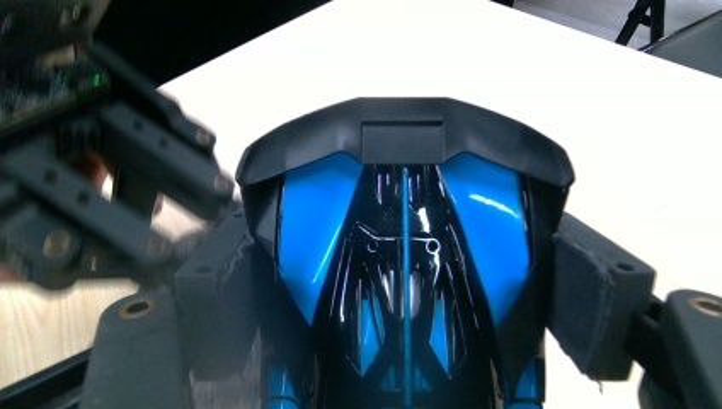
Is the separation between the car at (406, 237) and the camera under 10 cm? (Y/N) Y
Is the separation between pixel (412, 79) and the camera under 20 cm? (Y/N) N
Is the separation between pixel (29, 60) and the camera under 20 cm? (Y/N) Y
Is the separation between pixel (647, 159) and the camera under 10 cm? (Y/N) N
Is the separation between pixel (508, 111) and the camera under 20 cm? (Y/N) N
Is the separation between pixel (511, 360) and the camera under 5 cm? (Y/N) N
